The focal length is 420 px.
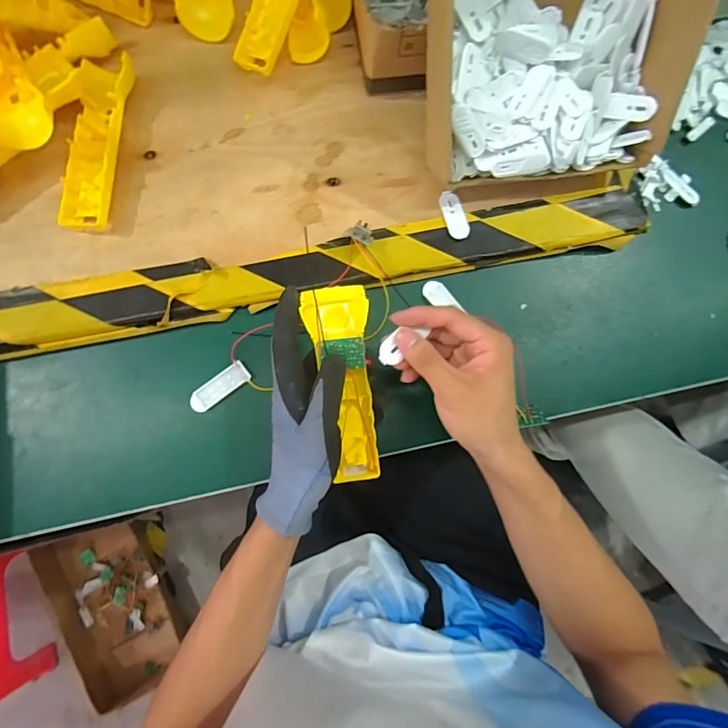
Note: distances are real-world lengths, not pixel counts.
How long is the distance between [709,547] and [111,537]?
1.199 m

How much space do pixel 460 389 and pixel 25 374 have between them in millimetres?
385

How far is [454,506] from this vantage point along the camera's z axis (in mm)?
460

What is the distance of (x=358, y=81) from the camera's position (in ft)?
1.387

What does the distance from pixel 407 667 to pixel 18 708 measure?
122.3cm

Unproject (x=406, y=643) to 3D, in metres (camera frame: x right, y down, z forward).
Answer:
(0.038, 0.249, 0.373)

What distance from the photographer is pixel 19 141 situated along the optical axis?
0.344 meters

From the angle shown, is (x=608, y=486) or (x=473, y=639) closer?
(x=473, y=639)

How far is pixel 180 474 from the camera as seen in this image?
1.244 feet

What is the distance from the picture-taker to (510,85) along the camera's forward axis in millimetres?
362

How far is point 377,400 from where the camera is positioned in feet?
1.321

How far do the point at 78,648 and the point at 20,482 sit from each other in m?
0.939

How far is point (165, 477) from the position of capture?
1.246 feet

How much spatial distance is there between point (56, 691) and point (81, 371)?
1126 mm

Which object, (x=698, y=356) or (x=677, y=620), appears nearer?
(x=698, y=356)

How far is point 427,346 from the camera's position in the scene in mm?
302

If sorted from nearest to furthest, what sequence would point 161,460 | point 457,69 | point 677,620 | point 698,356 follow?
point 457,69
point 161,460
point 698,356
point 677,620

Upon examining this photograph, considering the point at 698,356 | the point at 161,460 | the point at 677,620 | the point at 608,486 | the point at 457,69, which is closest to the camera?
the point at 457,69

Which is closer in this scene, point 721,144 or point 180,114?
point 180,114

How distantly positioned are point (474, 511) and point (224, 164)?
43.9 centimetres

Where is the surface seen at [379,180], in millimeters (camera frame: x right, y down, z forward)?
(15, -181, 412)

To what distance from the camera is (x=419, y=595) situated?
0.429 m

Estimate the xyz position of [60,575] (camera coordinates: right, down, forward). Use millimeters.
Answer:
(-728, 509, 1006)
